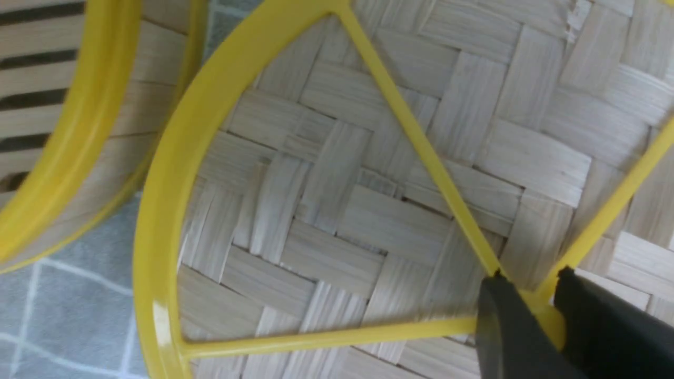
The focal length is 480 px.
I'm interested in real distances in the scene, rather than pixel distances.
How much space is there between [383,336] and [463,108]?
0.065 meters

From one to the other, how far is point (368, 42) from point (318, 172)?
3.9 centimetres

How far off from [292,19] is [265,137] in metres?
0.034

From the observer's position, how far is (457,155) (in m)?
0.128

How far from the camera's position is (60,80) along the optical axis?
0.172m

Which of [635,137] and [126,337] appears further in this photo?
[126,337]

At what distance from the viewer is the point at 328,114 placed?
134 millimetres

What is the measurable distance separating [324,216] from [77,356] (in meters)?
0.165

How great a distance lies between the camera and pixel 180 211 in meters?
0.140

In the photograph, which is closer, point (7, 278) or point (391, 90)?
point (391, 90)

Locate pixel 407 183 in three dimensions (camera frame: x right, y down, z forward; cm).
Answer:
(1.6, -0.4, 12.9)

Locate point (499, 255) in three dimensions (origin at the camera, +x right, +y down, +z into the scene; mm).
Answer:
(40, 15, 126)

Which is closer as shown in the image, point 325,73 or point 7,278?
point 325,73

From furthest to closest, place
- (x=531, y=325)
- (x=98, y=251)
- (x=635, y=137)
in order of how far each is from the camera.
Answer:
(x=98, y=251) > (x=635, y=137) > (x=531, y=325)

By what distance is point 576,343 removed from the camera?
97 mm

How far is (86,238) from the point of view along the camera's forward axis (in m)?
0.215

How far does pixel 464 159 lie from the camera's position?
0.420ft

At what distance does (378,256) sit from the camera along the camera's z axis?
13.0 centimetres

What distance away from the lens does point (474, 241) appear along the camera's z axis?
0.413 feet

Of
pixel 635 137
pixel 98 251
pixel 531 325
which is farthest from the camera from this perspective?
pixel 98 251

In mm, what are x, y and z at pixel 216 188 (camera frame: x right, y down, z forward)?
(-38, -3, 140)

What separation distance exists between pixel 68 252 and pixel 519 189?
196 millimetres

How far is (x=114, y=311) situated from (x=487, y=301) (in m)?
0.183
